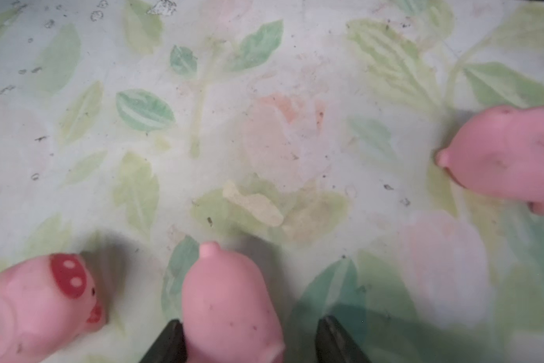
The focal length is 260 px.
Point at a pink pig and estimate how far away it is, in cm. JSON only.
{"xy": [41, 309], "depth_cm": 8.4}
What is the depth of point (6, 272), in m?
0.09
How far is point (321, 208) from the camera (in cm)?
10.9
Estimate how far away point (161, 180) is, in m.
0.12
